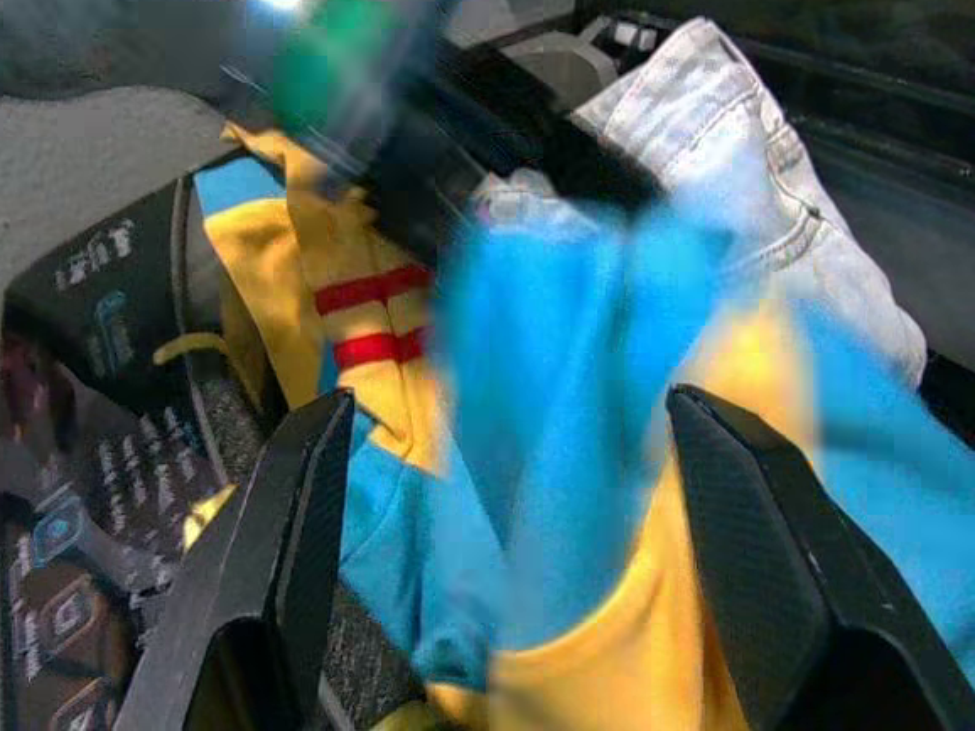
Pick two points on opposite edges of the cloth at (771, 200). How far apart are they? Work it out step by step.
Real size ~ 15.0 cm
Edges: (642, 66), (926, 362)
Size in pixels = sqrt((926 - 642)**2 + (362 - 66)**2) = 410 px
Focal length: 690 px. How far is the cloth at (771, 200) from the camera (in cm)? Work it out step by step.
Distance = focal length * real size / size in pixels = 690 * 15.0 / 410 = 25.2 cm
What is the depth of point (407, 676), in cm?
15.4
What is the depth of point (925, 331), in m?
0.290
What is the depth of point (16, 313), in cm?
30.1
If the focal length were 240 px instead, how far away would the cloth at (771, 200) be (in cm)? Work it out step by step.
Distance = focal length * real size / size in pixels = 240 * 15.0 / 410 = 8.8 cm
